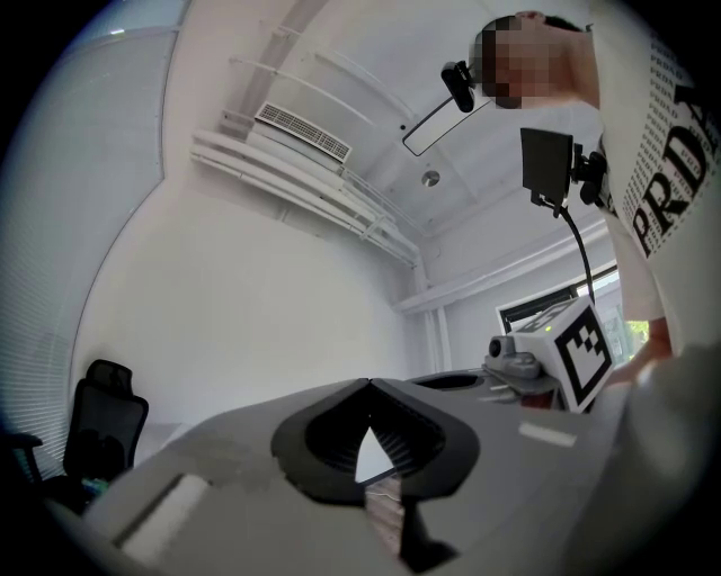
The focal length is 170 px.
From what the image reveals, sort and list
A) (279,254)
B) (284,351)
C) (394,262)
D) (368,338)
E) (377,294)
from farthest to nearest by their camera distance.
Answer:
(394,262) > (377,294) > (368,338) > (279,254) > (284,351)

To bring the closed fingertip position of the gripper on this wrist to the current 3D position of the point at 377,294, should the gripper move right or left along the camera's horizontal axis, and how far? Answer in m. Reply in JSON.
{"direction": "right", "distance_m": 0.171}

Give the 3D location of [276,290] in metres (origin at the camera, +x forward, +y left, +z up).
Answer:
(1.372, 0.750, -0.012)

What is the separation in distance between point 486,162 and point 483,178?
21.8 centimetres

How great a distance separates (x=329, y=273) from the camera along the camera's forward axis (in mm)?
1788

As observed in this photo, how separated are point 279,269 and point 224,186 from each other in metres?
1.161

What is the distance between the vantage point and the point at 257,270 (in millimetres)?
1326

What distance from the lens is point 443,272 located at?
210.3cm

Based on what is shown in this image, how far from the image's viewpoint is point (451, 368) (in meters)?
1.716

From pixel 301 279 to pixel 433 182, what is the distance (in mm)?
1676

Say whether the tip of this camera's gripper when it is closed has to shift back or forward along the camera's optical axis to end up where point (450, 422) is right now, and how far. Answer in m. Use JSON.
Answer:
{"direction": "back", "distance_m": 0.061}

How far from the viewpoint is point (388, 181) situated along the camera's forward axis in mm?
1837

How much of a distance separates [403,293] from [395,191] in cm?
143.0

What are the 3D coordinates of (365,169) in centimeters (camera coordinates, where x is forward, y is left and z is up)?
(177.4, -2.2, 143.1)

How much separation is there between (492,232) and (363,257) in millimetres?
1699

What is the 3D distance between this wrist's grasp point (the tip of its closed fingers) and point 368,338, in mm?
1745

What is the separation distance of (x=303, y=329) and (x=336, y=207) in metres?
1.259

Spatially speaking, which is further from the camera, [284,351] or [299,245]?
[299,245]

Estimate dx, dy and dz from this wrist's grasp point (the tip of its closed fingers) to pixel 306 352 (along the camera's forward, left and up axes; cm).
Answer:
(122.7, 48.3, -47.8)

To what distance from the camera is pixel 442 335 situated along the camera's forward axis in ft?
6.131

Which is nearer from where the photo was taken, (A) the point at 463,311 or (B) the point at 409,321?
(A) the point at 463,311

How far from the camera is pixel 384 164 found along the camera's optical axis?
1.685m

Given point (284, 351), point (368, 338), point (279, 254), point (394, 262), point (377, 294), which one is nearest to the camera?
point (284, 351)

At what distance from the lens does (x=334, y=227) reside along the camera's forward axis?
209.7 centimetres

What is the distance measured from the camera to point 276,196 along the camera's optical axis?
1.717 metres

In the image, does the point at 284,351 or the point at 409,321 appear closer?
the point at 284,351

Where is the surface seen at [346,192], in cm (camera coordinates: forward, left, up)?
(158.7, 17.6, 98.3)
